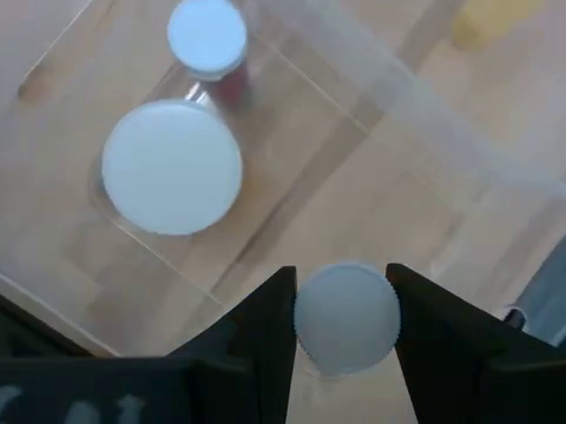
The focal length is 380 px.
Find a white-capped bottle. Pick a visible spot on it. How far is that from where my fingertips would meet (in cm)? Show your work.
Where the fingertips would meet: pixel (340, 282), depth ≈ 11.0 cm
White-capped bottle: pixel (346, 318), depth ≈ 9.3 cm
Ahead = object depth − fingertip depth = 9.3 − 11.0 = -1.7 cm
Right of the fingertips ≈ 0.0 cm
Down from the fingertips ≈ 0.6 cm
Straight-line distance = √(ahead² + right² + down²) = √((-1.7)² + 0.0² + 0.6²) = 1.8 cm
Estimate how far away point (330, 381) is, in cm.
21.1
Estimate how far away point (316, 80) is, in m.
0.200
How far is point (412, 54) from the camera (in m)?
0.203
